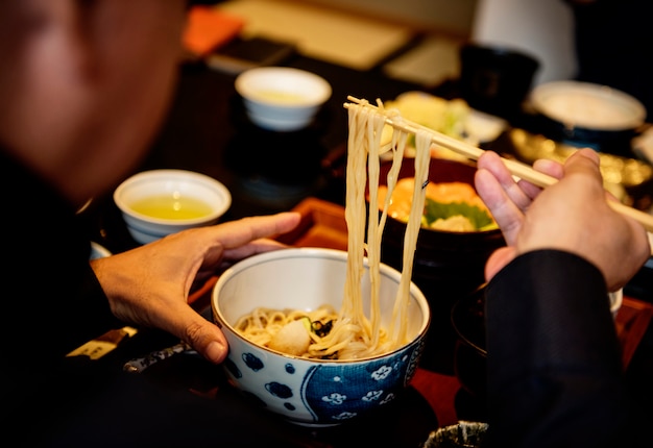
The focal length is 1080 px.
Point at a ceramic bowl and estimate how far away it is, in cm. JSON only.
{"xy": [308, 375], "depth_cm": 62.2}
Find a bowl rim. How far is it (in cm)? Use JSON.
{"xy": [315, 255], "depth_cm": 72.3}
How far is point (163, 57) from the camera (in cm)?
49.6
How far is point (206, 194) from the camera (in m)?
0.843
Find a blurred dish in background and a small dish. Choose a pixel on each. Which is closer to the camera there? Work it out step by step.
Blurred dish in background: at (445, 120), depth ≈ 102.4 cm
Small dish: at (588, 105), depth ≈ 119.8 cm
Comparison: 102.4 < 119.8
Closer to the camera: blurred dish in background
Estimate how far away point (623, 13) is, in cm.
137.3
